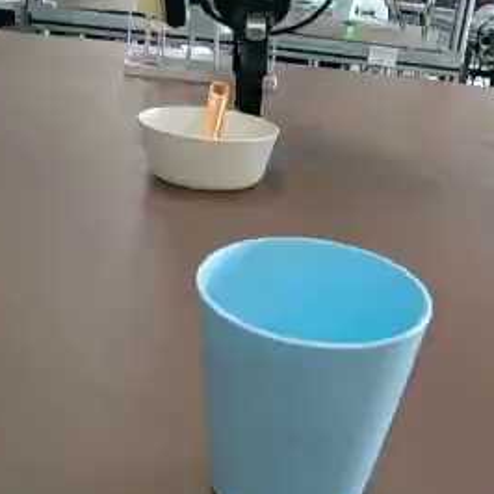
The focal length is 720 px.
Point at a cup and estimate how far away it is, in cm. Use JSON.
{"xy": [307, 383], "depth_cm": 20.7}
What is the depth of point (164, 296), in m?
0.41
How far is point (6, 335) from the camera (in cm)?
34.7
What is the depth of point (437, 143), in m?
0.88
